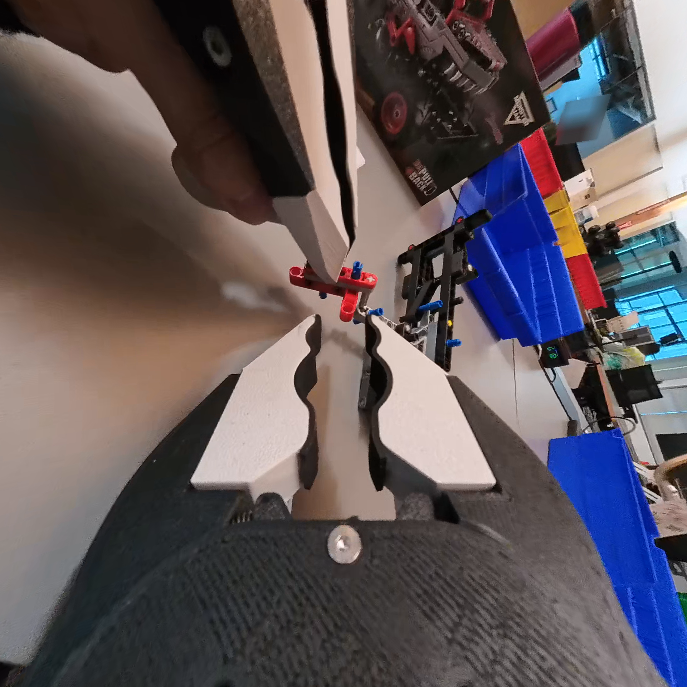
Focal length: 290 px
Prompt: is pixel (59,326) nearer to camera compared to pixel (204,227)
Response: yes

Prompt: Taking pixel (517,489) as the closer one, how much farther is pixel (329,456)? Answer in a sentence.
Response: Compared with pixel (517,489), pixel (329,456) is farther from the lens by 3.8 inches.

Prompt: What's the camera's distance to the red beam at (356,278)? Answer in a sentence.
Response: Looking through the camera, the red beam at (356,278) is about 5.9 inches away.

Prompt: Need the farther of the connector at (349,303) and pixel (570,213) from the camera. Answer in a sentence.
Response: Of the connector at (349,303) and pixel (570,213), the more distant from the viewpoint is pixel (570,213).

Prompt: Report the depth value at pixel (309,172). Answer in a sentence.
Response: Pixel (309,172) appears at a camera distance of 3.2 inches.

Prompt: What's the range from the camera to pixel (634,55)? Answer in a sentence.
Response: From where the picture was taken, pixel (634,55) is about 175.9 inches away.

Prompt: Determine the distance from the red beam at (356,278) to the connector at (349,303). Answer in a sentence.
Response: From the red beam at (356,278) to the connector at (349,303) it is 0.5 inches.

